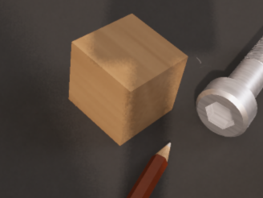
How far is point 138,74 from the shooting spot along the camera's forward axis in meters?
0.171

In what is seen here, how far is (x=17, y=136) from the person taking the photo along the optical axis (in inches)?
7.29

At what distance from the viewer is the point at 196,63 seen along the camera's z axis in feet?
0.754

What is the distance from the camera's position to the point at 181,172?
0.602 ft

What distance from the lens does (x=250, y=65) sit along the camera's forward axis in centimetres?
20.4

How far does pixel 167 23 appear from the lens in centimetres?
24.8

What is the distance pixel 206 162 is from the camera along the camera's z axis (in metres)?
0.189

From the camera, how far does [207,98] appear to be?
0.620ft
